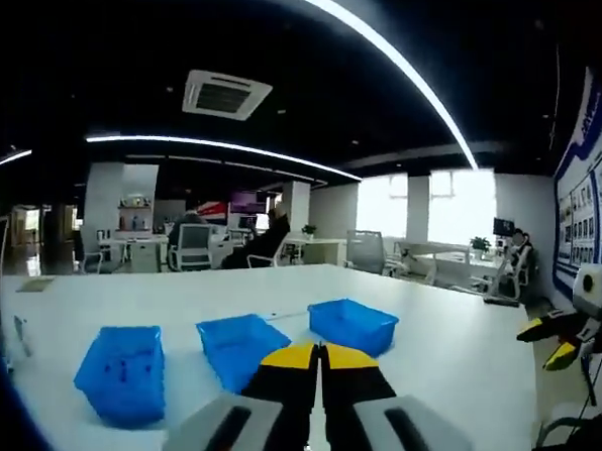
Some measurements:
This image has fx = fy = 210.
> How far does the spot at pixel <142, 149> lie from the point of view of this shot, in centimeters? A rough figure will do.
336
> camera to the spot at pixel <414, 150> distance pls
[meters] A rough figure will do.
3.46
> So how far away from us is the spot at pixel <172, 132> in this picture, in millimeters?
2790
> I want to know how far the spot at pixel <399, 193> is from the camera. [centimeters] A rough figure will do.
468
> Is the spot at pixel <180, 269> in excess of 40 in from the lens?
yep
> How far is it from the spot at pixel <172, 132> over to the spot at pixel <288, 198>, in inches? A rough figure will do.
132
